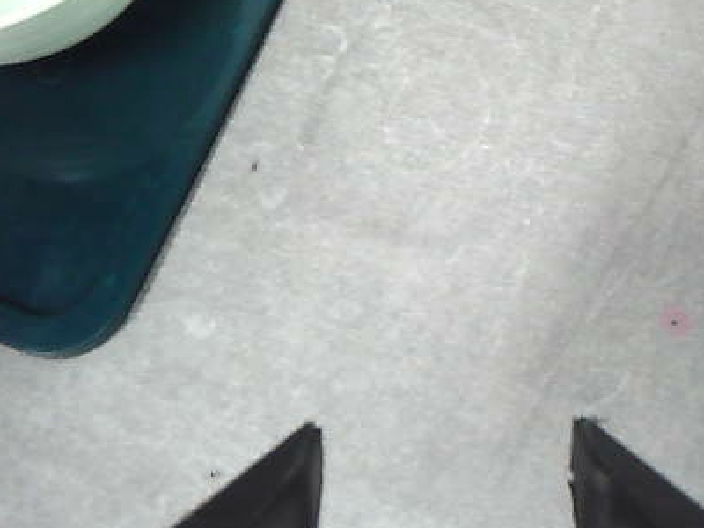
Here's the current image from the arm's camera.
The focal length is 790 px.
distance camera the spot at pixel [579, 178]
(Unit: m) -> around 0.282 m
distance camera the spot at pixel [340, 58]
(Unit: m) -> around 0.298 m
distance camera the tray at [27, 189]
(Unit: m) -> around 0.289 m
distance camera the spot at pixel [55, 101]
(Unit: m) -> around 0.297 m
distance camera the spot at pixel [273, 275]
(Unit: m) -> around 0.280 m
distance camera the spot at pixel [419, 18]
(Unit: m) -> around 0.300 m
